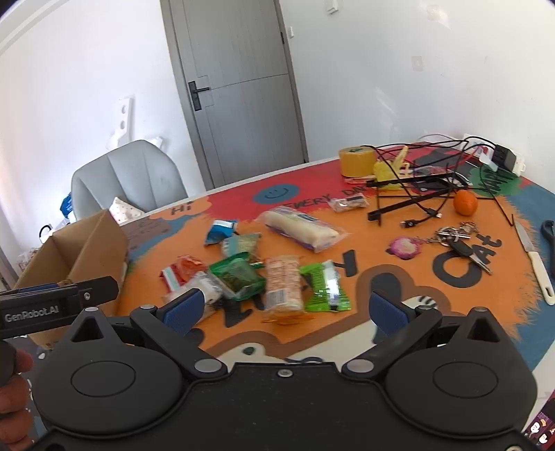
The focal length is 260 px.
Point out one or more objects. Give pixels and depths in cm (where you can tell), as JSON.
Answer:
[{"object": "orange fruit", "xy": [466, 202], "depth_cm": 32.6}, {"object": "orange cracker pack", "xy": [284, 283], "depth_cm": 26.2}, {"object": "yellow tape roll", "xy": [358, 161], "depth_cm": 50.1}, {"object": "knife", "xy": [536, 262]}, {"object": "green packet", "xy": [238, 277], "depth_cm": 27.9}, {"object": "bright green bar", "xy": [325, 286], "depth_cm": 24.9}]

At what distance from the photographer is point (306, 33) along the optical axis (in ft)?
4.16

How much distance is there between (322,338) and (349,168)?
381 millimetres

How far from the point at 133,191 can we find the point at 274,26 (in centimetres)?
160.6

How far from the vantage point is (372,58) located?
0.84 meters

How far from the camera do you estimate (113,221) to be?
0.36m

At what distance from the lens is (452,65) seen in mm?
509

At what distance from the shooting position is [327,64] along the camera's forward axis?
1.21 m

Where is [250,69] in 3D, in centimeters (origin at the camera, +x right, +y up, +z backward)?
(-25.9, 119.3, -165.9)

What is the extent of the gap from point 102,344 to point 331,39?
144.4cm

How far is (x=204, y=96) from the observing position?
65.52 inches

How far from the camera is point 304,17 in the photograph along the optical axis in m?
1.21

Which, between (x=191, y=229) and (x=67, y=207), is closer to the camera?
(x=191, y=229)

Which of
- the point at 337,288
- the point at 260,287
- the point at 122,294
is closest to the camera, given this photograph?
the point at 337,288

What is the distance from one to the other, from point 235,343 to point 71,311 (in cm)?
16.3

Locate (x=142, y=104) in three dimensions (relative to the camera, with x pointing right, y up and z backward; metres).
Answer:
(-1.057, 0.916, -1.540)

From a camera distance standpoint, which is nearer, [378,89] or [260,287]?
[260,287]

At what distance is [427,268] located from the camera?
0.27 metres
